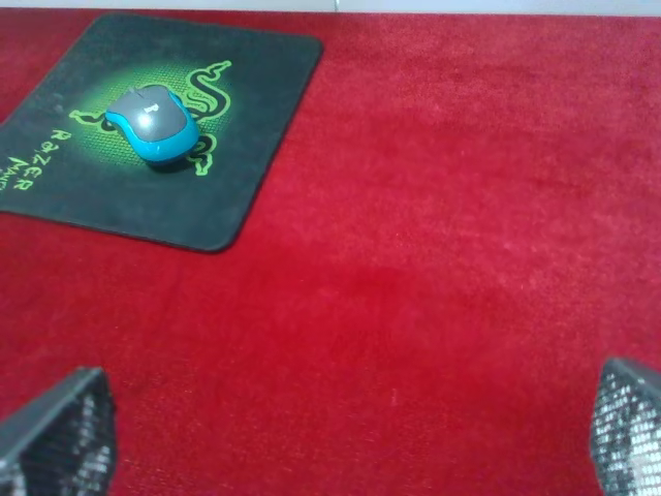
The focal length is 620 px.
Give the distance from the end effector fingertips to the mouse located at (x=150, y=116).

43.3 centimeters

